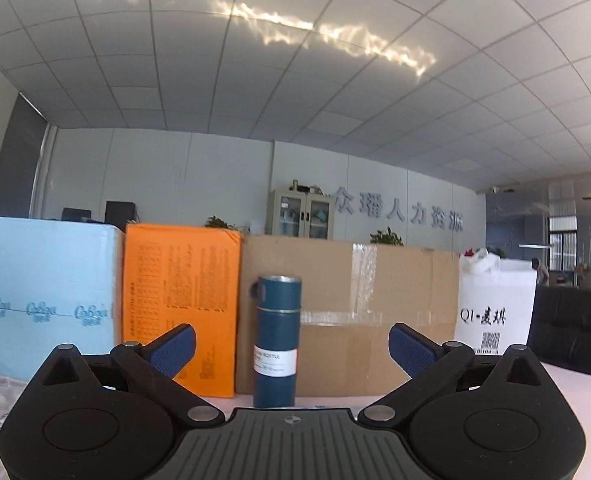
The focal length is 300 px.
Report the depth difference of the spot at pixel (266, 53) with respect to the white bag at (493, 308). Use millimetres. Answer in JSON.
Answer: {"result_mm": 1646}
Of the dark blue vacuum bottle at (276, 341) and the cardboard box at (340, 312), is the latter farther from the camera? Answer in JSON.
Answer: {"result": true}
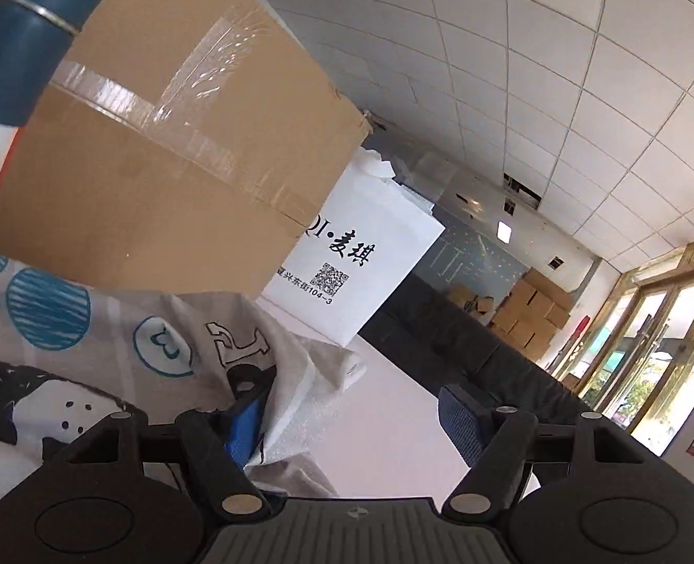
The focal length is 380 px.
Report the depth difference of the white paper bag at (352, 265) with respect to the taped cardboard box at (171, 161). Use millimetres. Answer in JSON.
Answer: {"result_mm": 290}
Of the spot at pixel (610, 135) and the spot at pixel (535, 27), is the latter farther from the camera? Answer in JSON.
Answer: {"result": false}
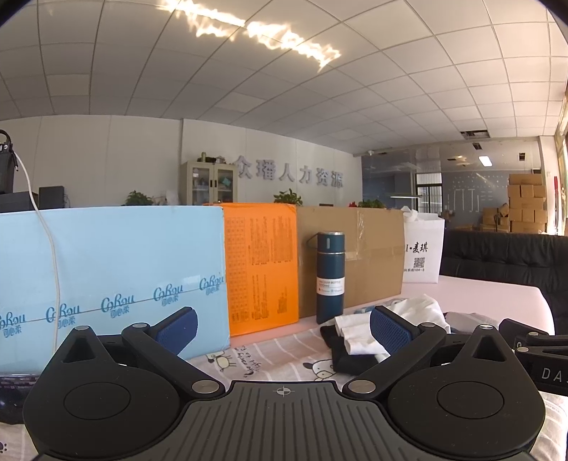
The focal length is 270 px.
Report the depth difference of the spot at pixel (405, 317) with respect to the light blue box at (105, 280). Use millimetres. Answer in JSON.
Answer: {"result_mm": 165}
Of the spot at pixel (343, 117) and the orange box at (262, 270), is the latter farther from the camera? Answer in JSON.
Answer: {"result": false}
